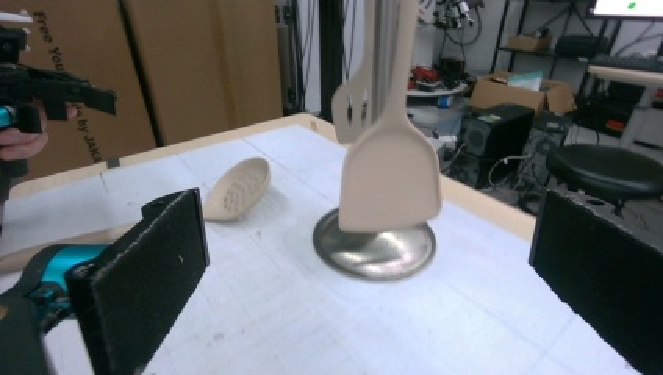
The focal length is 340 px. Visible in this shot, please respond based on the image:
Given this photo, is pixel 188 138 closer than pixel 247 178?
No

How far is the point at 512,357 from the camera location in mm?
280

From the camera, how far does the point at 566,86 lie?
2.381 m

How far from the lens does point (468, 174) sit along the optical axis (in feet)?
5.693

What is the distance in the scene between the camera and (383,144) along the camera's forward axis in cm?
30.0

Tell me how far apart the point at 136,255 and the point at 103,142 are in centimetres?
204.0

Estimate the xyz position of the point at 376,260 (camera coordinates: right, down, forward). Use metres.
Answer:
(0.049, 0.081, 0.375)

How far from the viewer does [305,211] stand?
0.466 meters

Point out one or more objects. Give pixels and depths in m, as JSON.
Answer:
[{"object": "solid spatula", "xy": [390, 177], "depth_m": 0.310}, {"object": "slotted turner", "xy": [352, 110], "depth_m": 0.372}]

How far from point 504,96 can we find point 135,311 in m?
2.743

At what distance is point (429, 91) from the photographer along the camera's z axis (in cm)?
284.5

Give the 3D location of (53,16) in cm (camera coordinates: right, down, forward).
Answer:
(-118.3, -72.6, 143.8)

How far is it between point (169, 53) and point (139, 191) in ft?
4.718

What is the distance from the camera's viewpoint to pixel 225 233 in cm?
42.5

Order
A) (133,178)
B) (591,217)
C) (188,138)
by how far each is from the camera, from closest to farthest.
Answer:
(591,217) < (133,178) < (188,138)

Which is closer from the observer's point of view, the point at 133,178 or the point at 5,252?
the point at 5,252

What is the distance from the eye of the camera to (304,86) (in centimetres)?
151.5

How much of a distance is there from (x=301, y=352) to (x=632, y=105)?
291.7 cm
